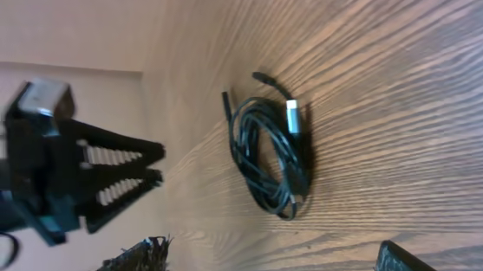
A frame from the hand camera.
Prompt: In the direction the gripper is pointing, how far off is the coil at (x=270, y=161)? (in centimetres) Answer in a sentence.
Response: For the fingertips to be even with the coil at (x=270, y=161), the arm must advance 20.8 centimetres.

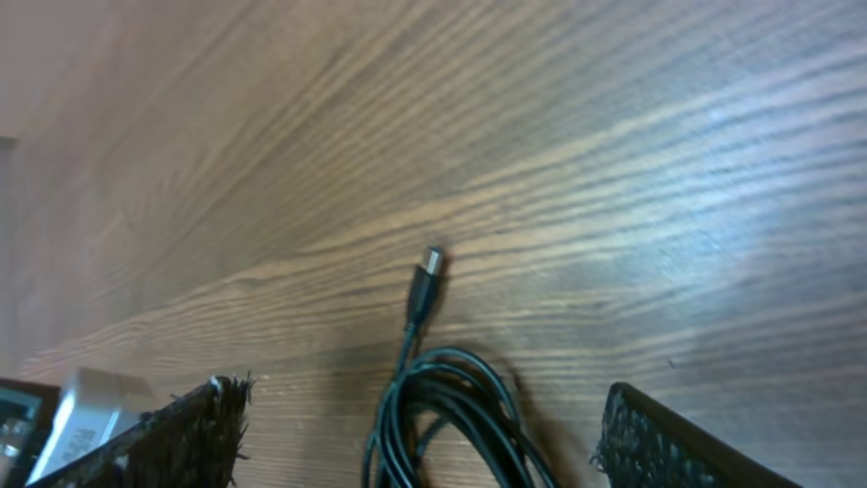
Prompt: In the direction the gripper is pointing, how far off is the plug at (x=430, y=265)? (in centimetres) Answer in a sentence.
Response: For the fingertips to be even with the plug at (x=430, y=265), the arm must advance 14.4 centimetres.

